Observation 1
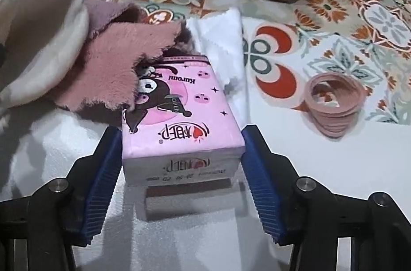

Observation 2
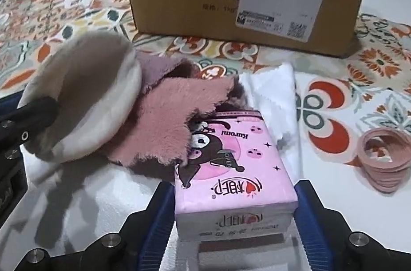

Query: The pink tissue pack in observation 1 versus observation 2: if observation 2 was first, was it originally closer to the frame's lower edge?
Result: yes
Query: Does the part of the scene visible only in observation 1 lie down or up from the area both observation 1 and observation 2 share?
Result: down
